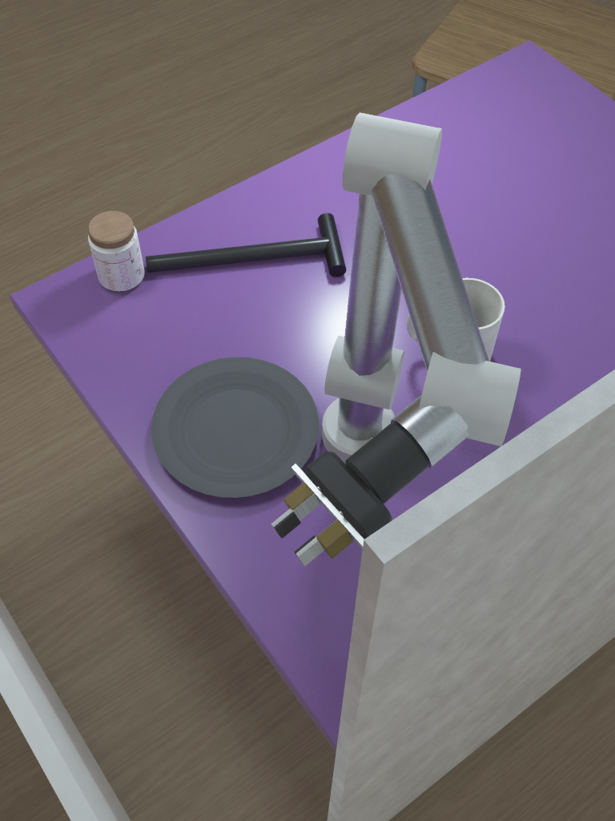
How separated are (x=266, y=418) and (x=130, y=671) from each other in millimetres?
751

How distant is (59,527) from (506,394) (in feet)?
4.381

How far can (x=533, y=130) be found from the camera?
1621 millimetres

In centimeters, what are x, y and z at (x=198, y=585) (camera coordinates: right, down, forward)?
(-21.9, 35.0, 188.2)

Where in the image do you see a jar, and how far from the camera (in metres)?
[115,251], 1.337 metres

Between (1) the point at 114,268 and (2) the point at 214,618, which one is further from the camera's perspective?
(2) the point at 214,618

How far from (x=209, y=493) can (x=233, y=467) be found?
55 millimetres

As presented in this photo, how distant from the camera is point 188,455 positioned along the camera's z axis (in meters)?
1.244

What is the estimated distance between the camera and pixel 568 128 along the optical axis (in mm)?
1624

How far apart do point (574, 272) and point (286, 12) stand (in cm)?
189.3

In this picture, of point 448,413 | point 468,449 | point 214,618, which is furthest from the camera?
point 214,618

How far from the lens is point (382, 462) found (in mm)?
838

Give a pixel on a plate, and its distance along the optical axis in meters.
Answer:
(235, 426), 1.274 meters

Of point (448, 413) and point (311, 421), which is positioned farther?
point (311, 421)

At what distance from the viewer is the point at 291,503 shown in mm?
856

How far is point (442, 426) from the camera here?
0.845 meters

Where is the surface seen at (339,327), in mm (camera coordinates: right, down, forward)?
(47, -121, 1376)

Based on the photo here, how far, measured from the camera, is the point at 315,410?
4.188 ft

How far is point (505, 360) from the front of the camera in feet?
4.414
